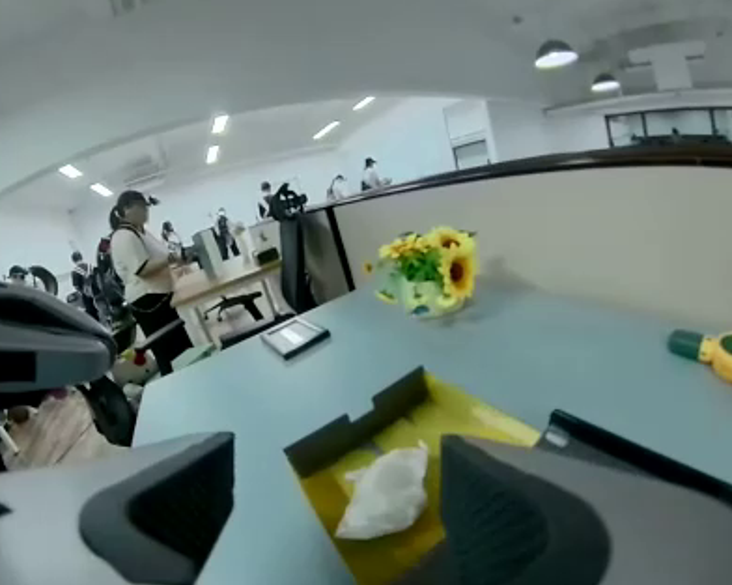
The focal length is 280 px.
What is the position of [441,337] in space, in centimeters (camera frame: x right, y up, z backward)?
(13.6, -8.0, -49.9)

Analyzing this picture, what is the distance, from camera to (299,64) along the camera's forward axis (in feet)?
7.688

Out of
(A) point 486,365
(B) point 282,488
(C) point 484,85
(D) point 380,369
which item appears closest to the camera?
(B) point 282,488

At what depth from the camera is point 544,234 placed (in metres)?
0.528

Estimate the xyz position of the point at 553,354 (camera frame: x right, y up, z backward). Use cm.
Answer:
(27.9, -9.0, -38.0)

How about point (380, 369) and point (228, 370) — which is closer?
point (380, 369)

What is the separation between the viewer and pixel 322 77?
98.86 inches

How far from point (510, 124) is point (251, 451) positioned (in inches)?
254.74

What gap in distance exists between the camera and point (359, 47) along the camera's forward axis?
2.601 metres

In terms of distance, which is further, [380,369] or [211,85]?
[211,85]

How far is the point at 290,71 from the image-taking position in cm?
232.7

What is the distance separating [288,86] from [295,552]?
3227 mm

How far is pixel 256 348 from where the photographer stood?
2.023ft

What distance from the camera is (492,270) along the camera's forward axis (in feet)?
2.191

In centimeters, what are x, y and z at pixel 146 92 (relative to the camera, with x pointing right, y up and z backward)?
(-183.7, 175.1, -169.3)

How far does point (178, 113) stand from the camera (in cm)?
190.4

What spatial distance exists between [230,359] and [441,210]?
0.644 meters

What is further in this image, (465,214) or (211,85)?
(211,85)

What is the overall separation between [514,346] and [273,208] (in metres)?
1.212

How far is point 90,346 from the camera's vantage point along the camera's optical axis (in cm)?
11.8

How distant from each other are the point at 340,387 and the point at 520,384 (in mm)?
260

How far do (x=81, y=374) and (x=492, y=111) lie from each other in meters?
6.182

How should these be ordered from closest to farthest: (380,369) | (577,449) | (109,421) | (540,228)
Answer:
(577,449)
(380,369)
(540,228)
(109,421)
